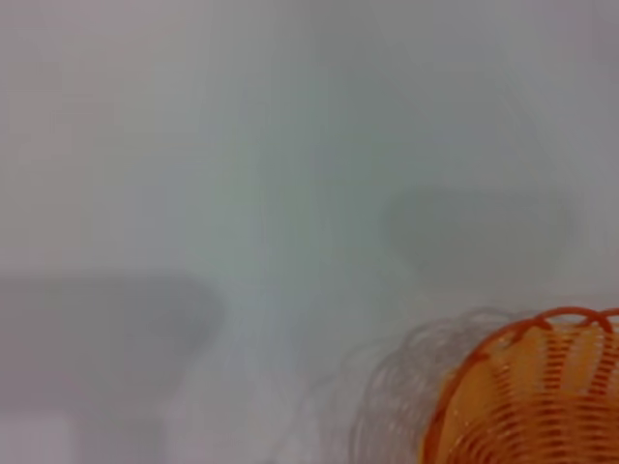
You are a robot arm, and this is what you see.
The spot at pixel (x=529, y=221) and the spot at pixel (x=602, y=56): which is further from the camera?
The spot at pixel (x=602, y=56) is further.
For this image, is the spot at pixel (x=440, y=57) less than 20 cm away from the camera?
no
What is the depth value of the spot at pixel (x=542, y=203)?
I'd estimate 32.6 cm.
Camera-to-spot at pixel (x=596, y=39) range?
It's about 39.9 cm away.
